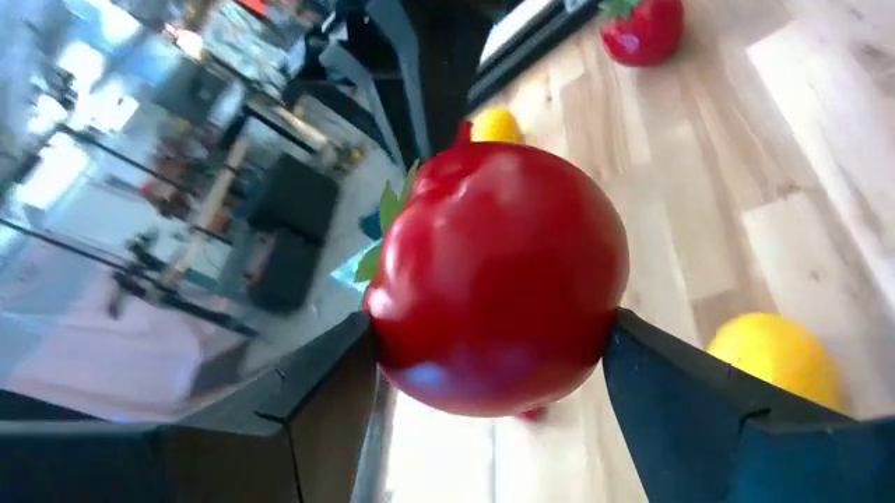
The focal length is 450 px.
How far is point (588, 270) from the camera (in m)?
0.092
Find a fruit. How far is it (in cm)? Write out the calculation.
Location: (641, 32)
Opposite edges: (602, 33), (681, 33)
Apparent span = 681 − 602 = 79 px
True span ≈ 6.4 cm
Depth = focal length × true span / apparent span = 450 × 6.4 / 79 = 36.5 cm
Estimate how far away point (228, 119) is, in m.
3.755
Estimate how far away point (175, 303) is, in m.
3.681
